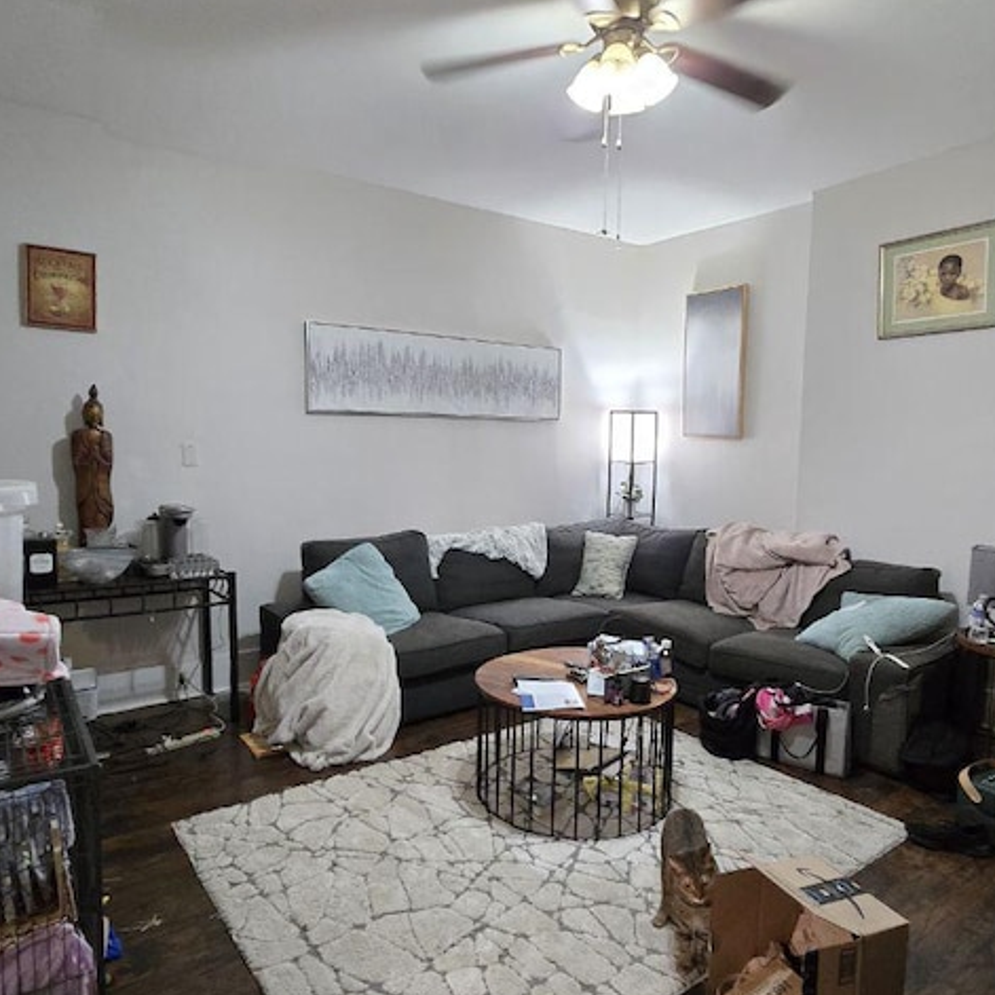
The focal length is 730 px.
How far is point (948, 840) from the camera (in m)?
2.514
